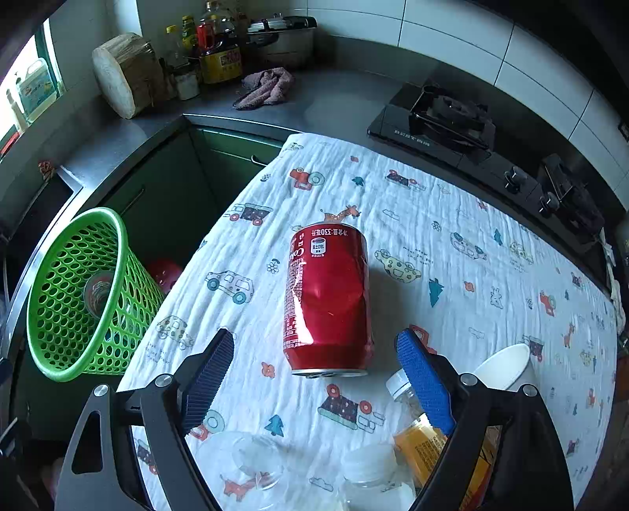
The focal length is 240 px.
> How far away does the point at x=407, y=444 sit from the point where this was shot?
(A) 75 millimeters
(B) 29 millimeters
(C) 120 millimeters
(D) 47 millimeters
(C) 120 millimeters
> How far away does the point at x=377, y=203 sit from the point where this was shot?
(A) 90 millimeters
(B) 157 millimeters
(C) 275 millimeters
(C) 275 millimeters
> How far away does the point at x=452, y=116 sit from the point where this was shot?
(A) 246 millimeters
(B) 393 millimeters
(B) 393 millimeters
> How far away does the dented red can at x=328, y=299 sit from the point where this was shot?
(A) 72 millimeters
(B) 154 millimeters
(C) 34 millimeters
(B) 154 millimeters
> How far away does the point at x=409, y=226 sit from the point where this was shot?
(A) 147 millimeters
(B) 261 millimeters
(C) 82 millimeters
(B) 261 millimeters
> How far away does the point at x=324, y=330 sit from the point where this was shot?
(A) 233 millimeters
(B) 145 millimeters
(B) 145 millimeters
